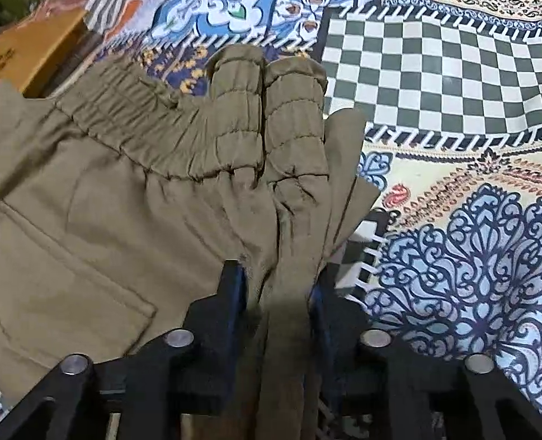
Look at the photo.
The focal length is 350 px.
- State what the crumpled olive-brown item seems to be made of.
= Woven fabric, perhaps cotton
- Which is at less depth: point <344, 15> or point <461, 239>?
= point <461, 239>
- Camera distance of point <194, 227>? (in centimeters) Digits only.
= 12.7
- depth from camera for point <131, 371>
(in centimeters) Digits only.
= 6.7
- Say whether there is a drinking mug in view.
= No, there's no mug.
- Is it the case that the patchwork bedspread at <504, 99> lies farther from the camera than the spot at <191, 133>?
= yes
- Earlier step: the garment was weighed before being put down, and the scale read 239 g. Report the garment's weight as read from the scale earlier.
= 239 g
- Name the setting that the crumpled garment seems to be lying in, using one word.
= Bed
